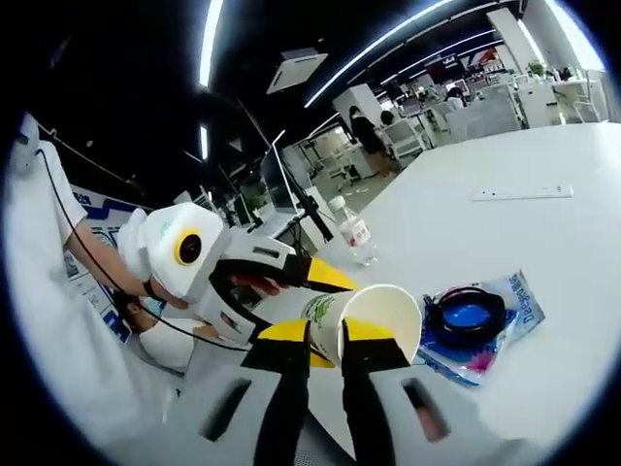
Prompt: If you stretched a string from the spot at <385, 121> straight to the spot at <322, 386>, how long would it be, in centimeters?
Response: 321

Prompt: If you stretched a string from the spot at <392, 171> straight to the spot at <310, 282>, how long would it be, in centimeters?
Response: 409

Prompt: If you stretched a string from the spot at <334, 59> straight to the spot at <241, 216>, how long would it be, in centimeters?
Response: 404

